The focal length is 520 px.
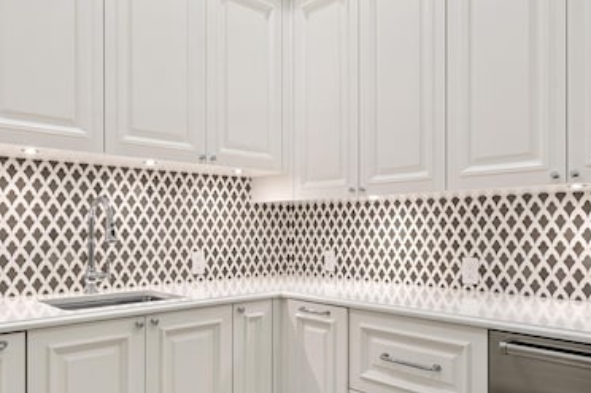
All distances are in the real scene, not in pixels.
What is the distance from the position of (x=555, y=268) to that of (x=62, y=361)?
194cm

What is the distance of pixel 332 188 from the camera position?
2645 millimetres

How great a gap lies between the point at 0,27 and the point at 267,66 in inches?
50.1

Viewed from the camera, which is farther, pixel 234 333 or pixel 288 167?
pixel 288 167

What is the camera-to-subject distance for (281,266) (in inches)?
129

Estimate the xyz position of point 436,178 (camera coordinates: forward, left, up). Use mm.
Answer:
(2225, -590, 68)

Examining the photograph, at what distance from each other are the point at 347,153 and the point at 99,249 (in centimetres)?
127

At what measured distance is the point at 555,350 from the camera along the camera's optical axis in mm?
1549

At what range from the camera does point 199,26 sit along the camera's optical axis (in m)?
2.53

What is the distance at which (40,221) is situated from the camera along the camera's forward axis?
7.53ft

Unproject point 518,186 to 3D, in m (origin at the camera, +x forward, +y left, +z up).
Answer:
(1.99, -0.84, 0.03)

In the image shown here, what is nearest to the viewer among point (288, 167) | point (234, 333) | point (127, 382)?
point (127, 382)

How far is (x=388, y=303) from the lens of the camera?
208 cm

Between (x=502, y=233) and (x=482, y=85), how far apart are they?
667 millimetres

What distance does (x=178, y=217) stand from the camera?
9.18 feet

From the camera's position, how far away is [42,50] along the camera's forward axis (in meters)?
2.02

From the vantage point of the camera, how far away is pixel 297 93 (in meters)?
2.88

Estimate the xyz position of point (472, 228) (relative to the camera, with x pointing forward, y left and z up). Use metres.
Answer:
(2.44, -0.82, -0.15)

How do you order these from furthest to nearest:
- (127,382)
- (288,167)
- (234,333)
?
(288,167)
(234,333)
(127,382)

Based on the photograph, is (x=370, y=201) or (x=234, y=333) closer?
(x=234, y=333)

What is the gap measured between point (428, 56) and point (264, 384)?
5.35ft

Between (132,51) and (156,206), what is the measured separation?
0.78 m

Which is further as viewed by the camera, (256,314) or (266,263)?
(266,263)
